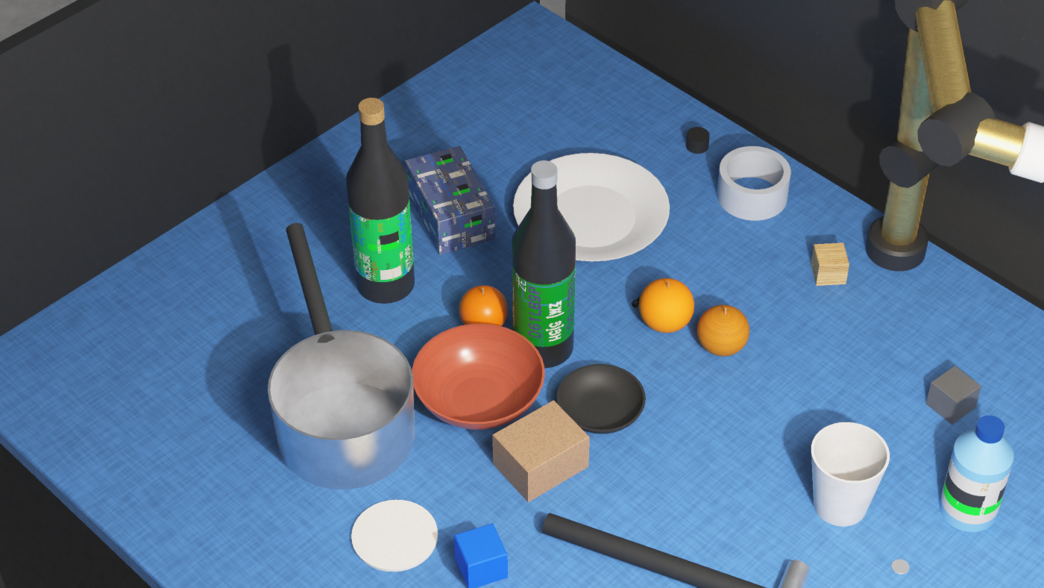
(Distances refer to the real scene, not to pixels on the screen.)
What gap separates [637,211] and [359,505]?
0.596m

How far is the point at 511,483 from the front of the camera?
7.293 feet

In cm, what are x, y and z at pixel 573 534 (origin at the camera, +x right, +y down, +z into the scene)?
(5.9, 27.4, 214.9)

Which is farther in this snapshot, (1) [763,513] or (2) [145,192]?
(2) [145,192]

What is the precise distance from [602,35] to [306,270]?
824mm

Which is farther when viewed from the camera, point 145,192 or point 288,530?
point 145,192

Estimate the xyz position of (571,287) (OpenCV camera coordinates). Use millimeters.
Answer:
(60, -8, 2276)

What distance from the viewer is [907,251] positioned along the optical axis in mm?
2440

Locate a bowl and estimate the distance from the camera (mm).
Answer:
(602, 398), 2313 mm

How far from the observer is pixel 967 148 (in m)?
2.077

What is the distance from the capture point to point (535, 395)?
2.256 metres

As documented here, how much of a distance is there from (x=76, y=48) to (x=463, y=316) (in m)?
0.569

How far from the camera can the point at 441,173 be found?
2.508m

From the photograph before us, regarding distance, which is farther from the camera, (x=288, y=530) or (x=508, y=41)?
(x=508, y=41)

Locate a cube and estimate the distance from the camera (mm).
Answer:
[481,556], 2099 mm

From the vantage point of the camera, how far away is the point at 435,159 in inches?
99.49

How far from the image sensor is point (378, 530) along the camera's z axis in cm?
217.6

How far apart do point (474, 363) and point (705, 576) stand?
42.3cm

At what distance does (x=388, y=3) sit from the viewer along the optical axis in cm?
261.1
